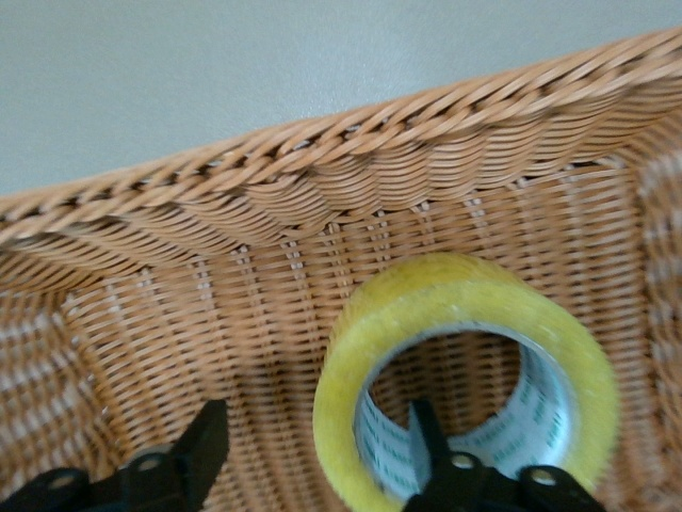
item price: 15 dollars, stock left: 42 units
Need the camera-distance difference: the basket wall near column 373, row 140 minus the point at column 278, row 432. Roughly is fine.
about -8 cm
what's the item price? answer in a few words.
15 dollars
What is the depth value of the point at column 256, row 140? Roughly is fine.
about 13 cm
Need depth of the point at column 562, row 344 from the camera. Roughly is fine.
about 14 cm
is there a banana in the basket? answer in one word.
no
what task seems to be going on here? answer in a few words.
grasping a tape roll in a basket
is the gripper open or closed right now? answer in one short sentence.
the gripper is open.
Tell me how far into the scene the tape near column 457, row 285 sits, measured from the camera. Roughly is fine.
about 14 cm
